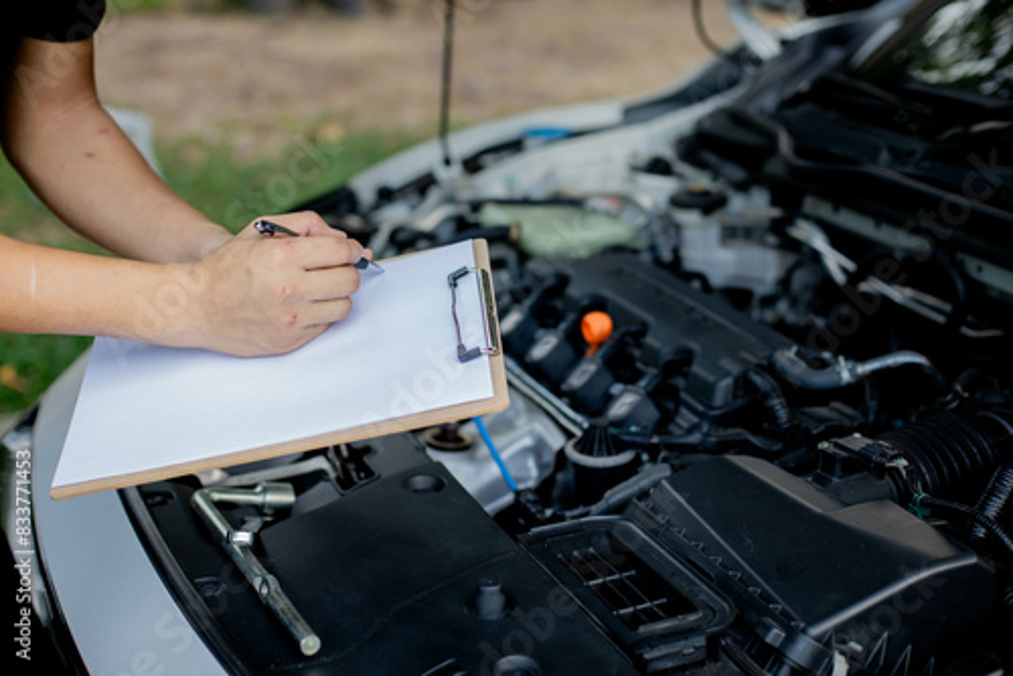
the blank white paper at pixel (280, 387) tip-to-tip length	30.2 cm
